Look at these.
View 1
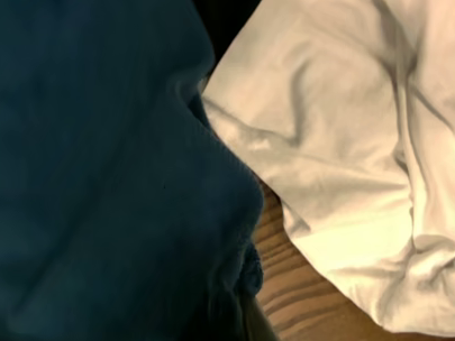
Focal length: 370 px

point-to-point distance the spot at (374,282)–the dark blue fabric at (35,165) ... 0.215 m
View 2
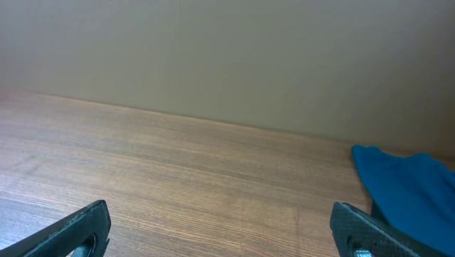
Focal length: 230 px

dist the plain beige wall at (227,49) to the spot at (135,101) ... 0.299 m
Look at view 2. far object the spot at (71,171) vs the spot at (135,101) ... the spot at (135,101)
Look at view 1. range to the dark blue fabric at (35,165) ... 0.191 m
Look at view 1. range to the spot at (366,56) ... 0.202 m
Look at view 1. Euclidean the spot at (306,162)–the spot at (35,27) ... 0.161 m
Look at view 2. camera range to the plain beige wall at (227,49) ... 0.551 m
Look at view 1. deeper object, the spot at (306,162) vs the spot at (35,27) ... the spot at (306,162)
